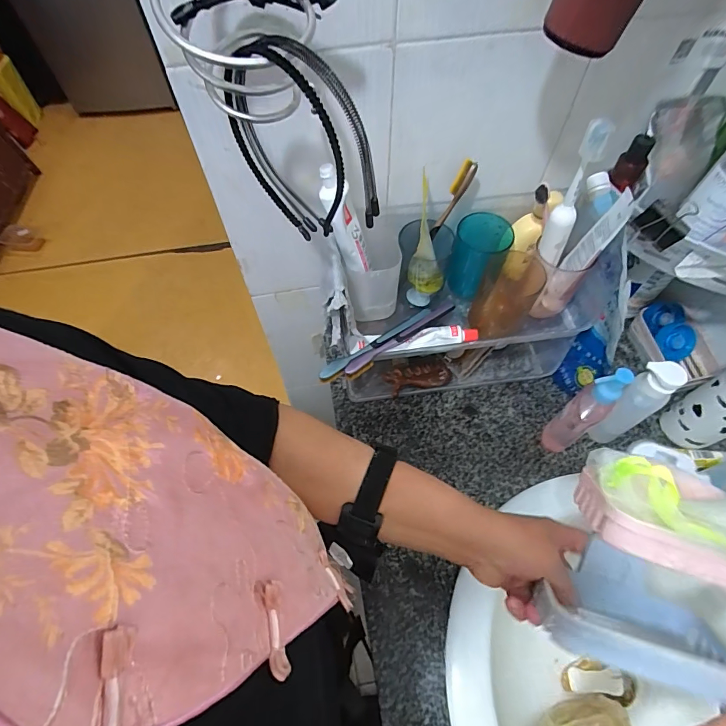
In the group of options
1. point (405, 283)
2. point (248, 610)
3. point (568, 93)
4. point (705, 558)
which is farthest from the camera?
point (405, 283)

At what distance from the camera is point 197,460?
215mm

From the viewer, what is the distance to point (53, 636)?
129mm

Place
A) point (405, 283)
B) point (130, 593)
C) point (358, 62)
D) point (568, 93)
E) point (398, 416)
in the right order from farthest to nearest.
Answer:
point (398, 416), point (405, 283), point (568, 93), point (358, 62), point (130, 593)

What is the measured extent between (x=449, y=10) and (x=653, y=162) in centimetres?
30.5

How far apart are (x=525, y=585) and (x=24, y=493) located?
373mm

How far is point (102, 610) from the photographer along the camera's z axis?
0.467 ft

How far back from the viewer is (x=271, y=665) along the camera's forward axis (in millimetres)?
202

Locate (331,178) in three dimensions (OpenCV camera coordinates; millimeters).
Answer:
(-31, -182, 409)

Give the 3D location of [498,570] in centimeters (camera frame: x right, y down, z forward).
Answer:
(11.3, 17.3, 34.7)

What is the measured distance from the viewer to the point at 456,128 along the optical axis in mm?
440

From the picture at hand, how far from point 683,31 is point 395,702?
29.62 inches

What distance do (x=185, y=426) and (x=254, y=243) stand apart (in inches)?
14.11

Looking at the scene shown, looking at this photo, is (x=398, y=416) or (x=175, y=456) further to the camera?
(x=398, y=416)

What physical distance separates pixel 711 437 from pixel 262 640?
640 millimetres

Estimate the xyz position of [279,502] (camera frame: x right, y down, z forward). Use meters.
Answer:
(-0.056, 0.093, 0.276)

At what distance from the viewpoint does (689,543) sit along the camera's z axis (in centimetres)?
26.6

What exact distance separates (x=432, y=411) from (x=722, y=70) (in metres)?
0.509

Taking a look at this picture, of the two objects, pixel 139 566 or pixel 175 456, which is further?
pixel 175 456

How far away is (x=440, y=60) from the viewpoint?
1.248 feet

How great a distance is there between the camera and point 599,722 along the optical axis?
50.8 centimetres

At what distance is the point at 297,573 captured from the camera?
24.6 cm

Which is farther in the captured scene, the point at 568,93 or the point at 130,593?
the point at 568,93
